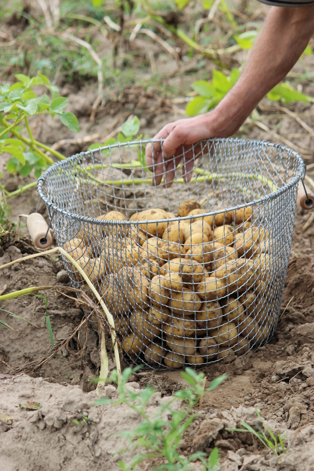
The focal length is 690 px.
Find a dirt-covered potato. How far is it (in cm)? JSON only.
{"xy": [134, 287], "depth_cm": 106.2}
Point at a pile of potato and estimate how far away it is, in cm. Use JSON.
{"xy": [181, 282], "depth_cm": 102.3}
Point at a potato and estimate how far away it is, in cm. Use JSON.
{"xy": [237, 275], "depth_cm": 106.6}
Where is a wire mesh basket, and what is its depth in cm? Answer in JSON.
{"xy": [180, 244], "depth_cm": 109.6}
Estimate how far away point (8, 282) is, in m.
1.206
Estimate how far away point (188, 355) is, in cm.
108.6
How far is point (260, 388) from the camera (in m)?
1.033
